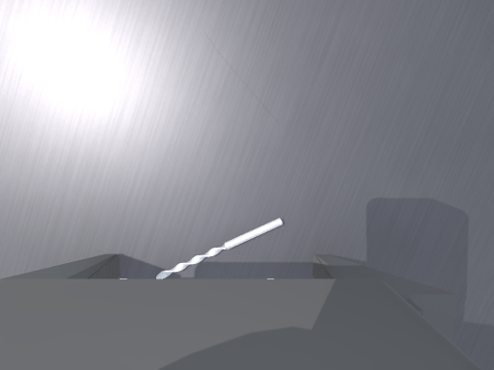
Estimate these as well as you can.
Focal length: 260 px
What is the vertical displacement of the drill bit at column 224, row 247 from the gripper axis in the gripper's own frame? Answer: 0.8 cm up.
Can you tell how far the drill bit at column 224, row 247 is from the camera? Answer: About 11.0 cm.
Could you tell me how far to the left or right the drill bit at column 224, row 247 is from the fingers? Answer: 0.3 cm right.
